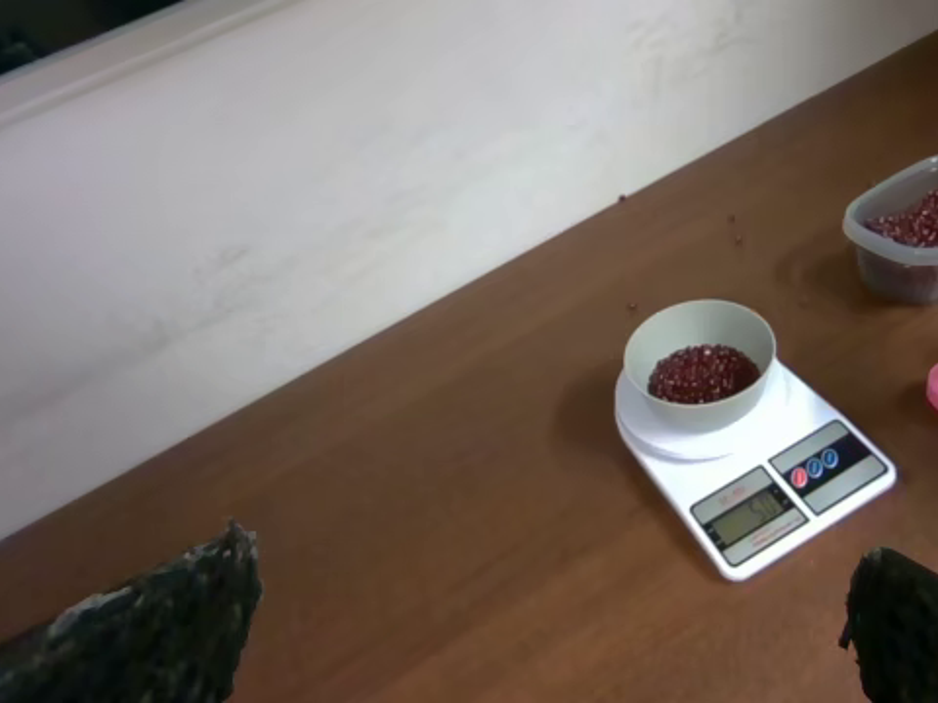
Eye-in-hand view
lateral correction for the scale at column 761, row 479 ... right
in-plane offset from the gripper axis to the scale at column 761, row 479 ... right by 15.1 cm, then down by 22.9 cm
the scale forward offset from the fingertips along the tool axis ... 32.4 cm
